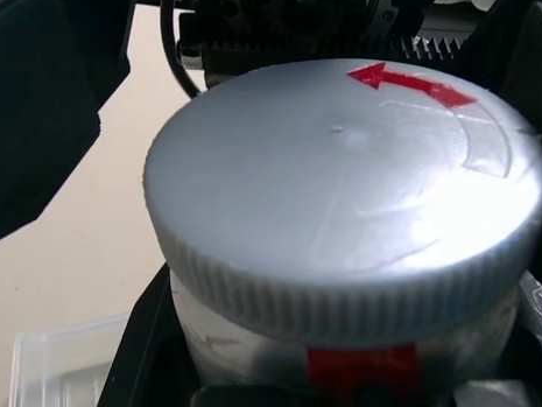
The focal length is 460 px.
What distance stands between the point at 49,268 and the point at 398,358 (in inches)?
10.56

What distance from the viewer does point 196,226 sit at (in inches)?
2.40

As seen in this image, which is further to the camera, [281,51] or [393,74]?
[281,51]

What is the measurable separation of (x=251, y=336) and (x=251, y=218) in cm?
1.6

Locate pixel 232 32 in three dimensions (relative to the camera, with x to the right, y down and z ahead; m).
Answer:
(-0.010, -0.044, 0.118)

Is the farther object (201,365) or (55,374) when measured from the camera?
(55,374)

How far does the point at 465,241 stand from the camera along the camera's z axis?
54mm

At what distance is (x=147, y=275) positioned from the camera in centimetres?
28.5

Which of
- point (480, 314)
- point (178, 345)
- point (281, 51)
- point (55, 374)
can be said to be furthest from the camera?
point (55, 374)

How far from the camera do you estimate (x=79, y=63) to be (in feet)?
0.307

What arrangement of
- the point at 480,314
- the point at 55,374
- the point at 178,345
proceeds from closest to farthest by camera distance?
the point at 480,314, the point at 178,345, the point at 55,374

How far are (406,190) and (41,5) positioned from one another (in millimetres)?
70

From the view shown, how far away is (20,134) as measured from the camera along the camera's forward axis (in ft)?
0.264

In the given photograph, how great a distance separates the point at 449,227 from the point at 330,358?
23mm

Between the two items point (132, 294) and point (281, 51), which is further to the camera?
point (132, 294)

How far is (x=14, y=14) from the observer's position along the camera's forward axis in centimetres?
7.6

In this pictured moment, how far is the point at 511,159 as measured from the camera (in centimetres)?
6.4

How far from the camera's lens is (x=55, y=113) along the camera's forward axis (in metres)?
0.088

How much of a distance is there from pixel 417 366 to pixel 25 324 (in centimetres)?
24.5

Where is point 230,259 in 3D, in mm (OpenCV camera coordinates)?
(-5, 7, 57)

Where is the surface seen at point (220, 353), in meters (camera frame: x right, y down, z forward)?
(-0.007, 0.022, 0.068)

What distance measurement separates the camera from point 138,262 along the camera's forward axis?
292 mm

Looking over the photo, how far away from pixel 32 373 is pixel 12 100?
189mm
